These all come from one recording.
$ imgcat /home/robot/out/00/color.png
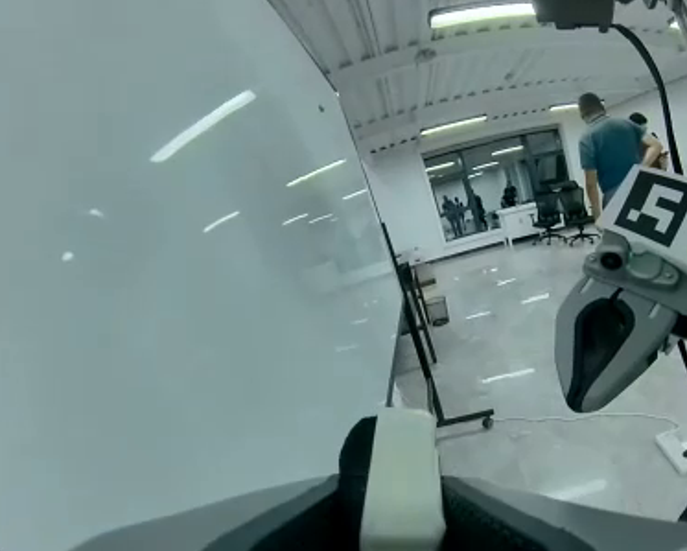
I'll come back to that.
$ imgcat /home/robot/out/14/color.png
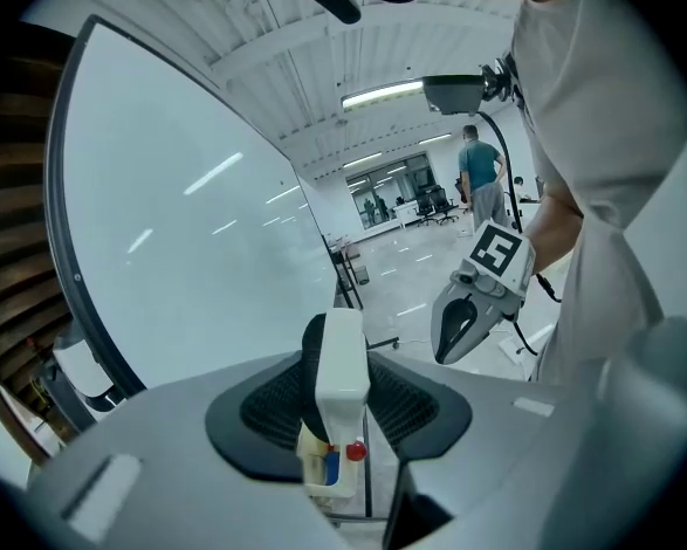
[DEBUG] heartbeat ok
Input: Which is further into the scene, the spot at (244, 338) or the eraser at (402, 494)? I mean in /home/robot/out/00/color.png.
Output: the spot at (244, 338)
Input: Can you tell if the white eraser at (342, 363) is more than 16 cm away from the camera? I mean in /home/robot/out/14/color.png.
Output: no
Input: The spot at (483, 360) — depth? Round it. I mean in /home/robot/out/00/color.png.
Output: approx. 184 cm
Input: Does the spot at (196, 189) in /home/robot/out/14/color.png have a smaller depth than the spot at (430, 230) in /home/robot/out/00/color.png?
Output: yes
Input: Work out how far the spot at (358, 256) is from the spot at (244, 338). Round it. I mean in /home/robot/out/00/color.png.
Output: approx. 45 cm
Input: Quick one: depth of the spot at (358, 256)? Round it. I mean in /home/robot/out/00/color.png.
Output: approx. 62 cm
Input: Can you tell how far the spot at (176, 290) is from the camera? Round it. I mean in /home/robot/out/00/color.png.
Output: approx. 16 cm
